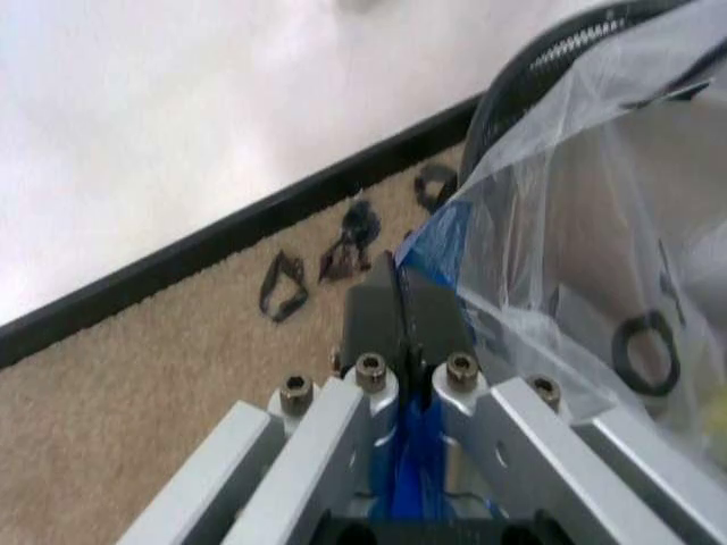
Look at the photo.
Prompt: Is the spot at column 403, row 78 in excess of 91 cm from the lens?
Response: no

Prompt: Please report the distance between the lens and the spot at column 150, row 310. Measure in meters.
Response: around 0.467 m

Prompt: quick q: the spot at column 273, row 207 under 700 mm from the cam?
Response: yes

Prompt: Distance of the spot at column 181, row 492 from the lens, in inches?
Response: around 2.5 in

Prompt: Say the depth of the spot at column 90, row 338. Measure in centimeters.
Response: around 46.0 cm

